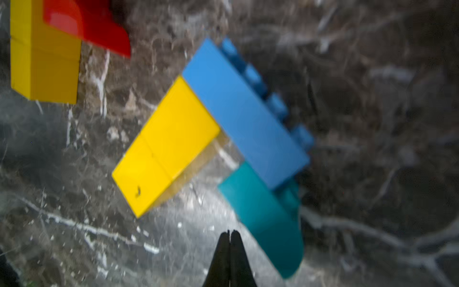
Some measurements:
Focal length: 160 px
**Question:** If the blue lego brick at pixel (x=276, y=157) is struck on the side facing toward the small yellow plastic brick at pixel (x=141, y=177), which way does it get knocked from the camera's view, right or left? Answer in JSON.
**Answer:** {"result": "right"}

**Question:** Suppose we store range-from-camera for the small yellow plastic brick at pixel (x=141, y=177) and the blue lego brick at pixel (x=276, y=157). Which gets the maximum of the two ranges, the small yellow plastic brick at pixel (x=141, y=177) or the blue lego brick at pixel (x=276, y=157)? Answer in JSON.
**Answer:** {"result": "the small yellow plastic brick"}

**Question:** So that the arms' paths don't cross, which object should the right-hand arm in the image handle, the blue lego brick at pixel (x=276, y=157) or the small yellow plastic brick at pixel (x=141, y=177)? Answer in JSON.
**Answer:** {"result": "the blue lego brick"}

